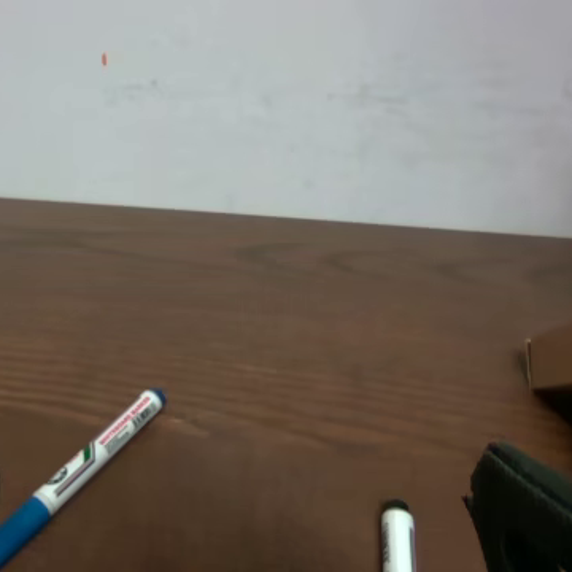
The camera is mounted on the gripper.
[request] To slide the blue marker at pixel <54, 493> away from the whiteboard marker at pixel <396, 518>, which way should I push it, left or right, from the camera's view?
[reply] left
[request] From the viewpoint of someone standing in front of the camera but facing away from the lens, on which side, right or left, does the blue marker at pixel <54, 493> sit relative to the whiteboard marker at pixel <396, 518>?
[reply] left
